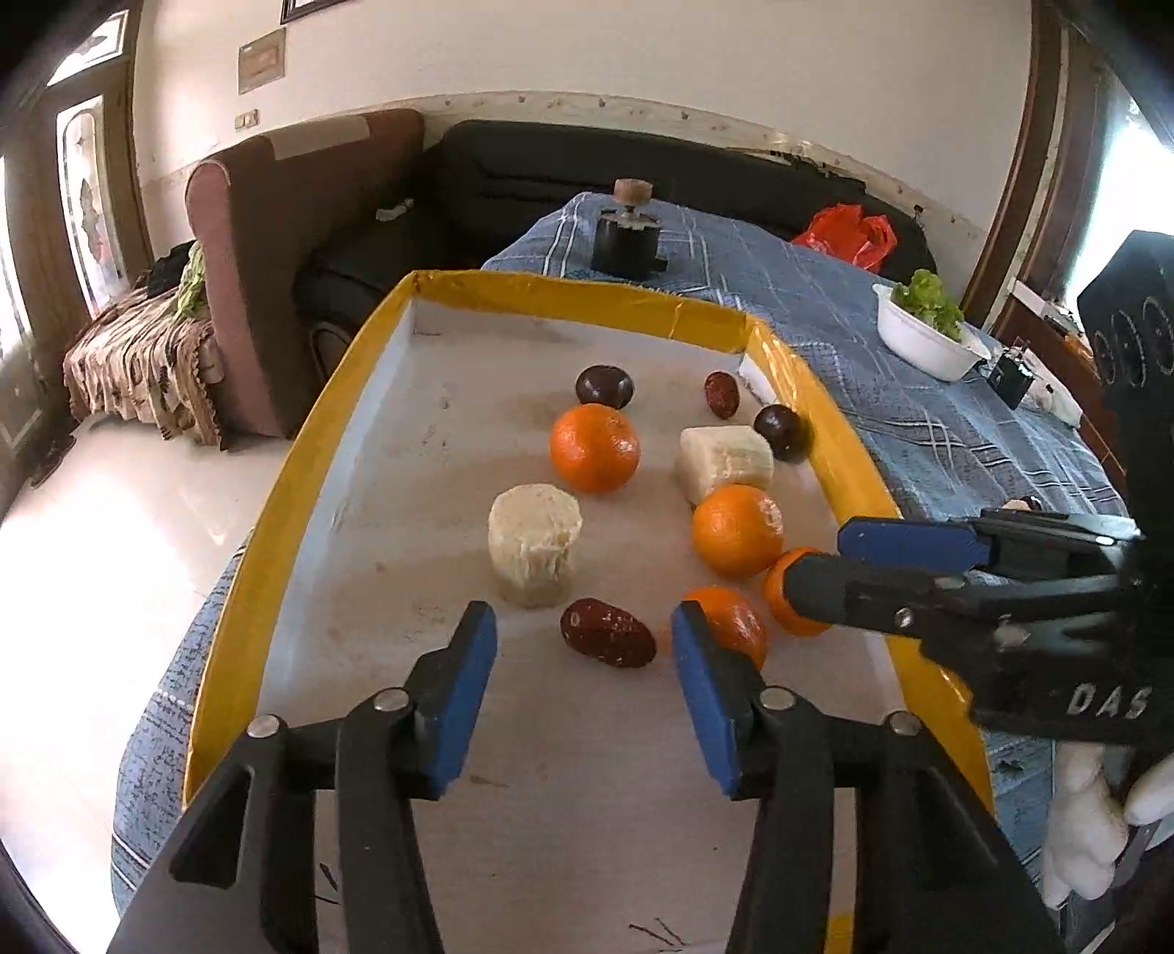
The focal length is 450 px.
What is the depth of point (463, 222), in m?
1.30
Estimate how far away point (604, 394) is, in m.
0.21
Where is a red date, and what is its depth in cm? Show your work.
Location: (607, 633)
Edge pixels: (562, 615), (655, 654)
Size in the image = √((655 − 562)² + (654 − 615)²) = 101 px
True size ≈ 3.2 cm
Depth = focal length × true size / size in the image = 450 × 3.2 / 101 = 14.3 cm
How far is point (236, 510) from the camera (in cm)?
101.7
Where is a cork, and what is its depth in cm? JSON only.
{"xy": [632, 192], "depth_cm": 33.3}
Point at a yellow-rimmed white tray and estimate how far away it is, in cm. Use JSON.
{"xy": [294, 514], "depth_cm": 12.7}
